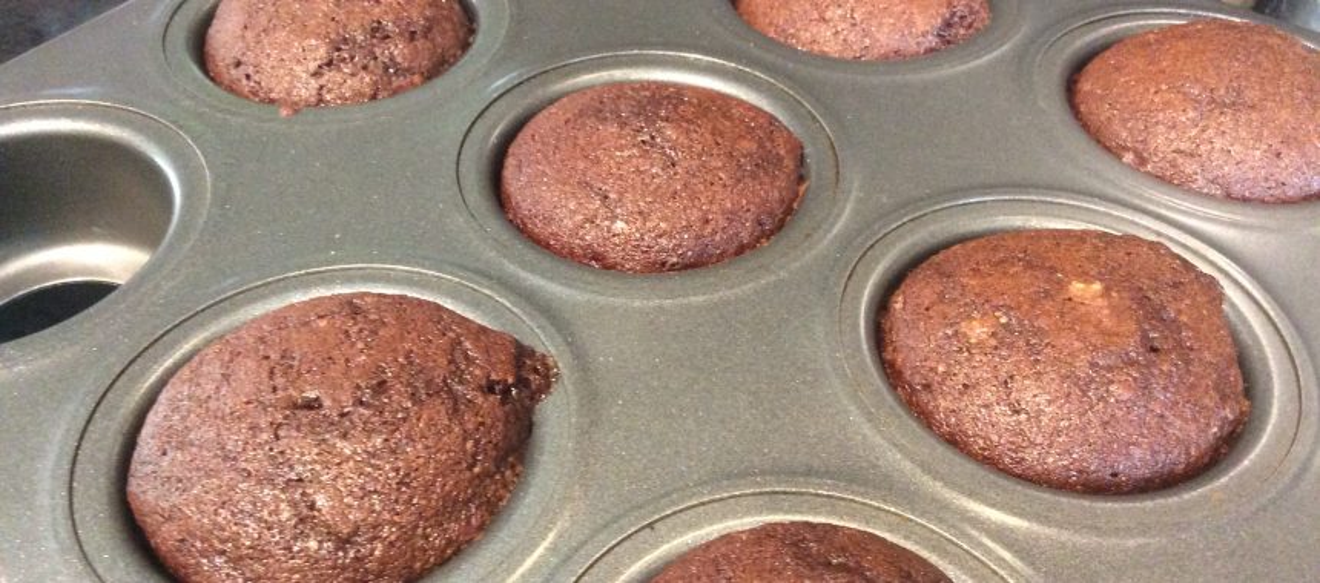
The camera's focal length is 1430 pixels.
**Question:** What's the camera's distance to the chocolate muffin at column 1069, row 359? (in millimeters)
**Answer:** 242 millimeters

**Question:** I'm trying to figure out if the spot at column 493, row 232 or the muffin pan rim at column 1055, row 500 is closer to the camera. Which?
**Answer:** The muffin pan rim at column 1055, row 500

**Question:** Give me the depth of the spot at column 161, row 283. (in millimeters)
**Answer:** 255 millimeters

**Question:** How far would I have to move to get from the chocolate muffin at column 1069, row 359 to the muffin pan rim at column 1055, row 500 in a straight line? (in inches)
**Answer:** 1.1 inches

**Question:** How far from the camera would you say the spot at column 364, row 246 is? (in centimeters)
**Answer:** 26.3 centimeters

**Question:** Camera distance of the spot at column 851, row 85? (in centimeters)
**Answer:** 30.1 centimeters

